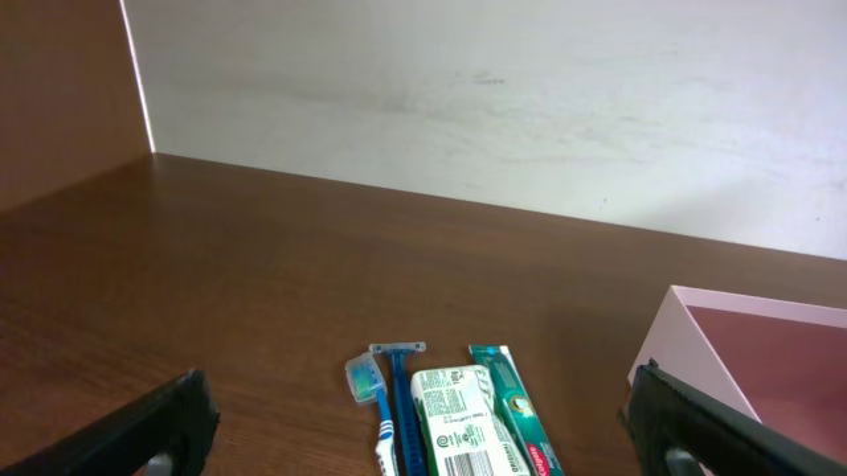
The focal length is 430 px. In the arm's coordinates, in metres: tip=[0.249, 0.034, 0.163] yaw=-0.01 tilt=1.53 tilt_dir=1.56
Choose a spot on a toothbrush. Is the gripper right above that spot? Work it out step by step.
Toothbrush: at (365, 381)
Going straight down, the gripper lands: below the picture
Gap right in the picture: about -0.025 m
Gap up in the picture: about 0.157 m
Picture right, in the arm's axes = (cos(yaw), sin(yaw)) = (cos(-0.01), sin(-0.01)) = (1.000, -0.010)
Picture up, in the arm's axes = (-sin(yaw), cos(yaw)) = (0.010, 1.000)
Move = gap right * picture right + gap up * picture up = -0.025 * (1.000, -0.010) + 0.157 * (0.010, 1.000) = (-0.023, 0.157) m
Target = tip + move = (0.249, 0.034) + (-0.023, 0.157) = (0.226, 0.191) m
Length of the move = sqrt((-0.023)^2 + 0.157^2) = 0.159 m
Lined up (within 0.02 m)? 0.159 >= 0.02, so no
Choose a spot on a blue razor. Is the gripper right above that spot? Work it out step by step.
Blue razor: at (399, 349)
Going straight down, the gripper lands: below the picture
Gap right in the picture: about -0.002 m
Gap up in the picture: about 0.194 m
Picture right, in the arm's axes = (cos(yaw), sin(yaw)) = (cos(-0.01), sin(-0.01)) = (1.000, -0.010)
Picture up, in the arm's axes = (-sin(yaw), cos(yaw)) = (0.010, 1.000)
Move = gap right * picture right + gap up * picture up = -0.002 * (1.000, -0.010) + 0.194 * (0.010, 1.000) = (0.000, 0.194) m
Target = tip + move = (0.249, 0.034) + (0.000, 0.194) = (0.249, 0.228) m
Length of the move = sqrt(0.000^2 + 0.194^2) = 0.194 m
Lined up (within 0.02 m)? 0.194 >= 0.02, so no
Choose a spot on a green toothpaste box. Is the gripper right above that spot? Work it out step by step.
Green toothpaste box: at (512, 407)
Going straight down, the gripper lands: below the picture
Gap right in the picture: about 0.078 m
Gap up in the picture: about 0.135 m
Picture right, in the arm's axes = (cos(yaw), sin(yaw)) = (cos(-0.01), sin(-0.01)) = (1.000, -0.010)
Picture up, in the arm's axes = (-sin(yaw), cos(yaw)) = (0.010, 1.000)
Move = gap right * picture right + gap up * picture up = 0.078 * (1.000, -0.010) + 0.135 * (0.010, 1.000) = (0.079, 0.134) m
Target = tip + move = (0.249, 0.034) + (0.079, 0.134) = (0.328, 0.168) m
Length of the move = sqrt(0.079^2 + 0.134^2) = 0.156 m
Lined up (within 0.02 m)? 0.156 >= 0.02, so no
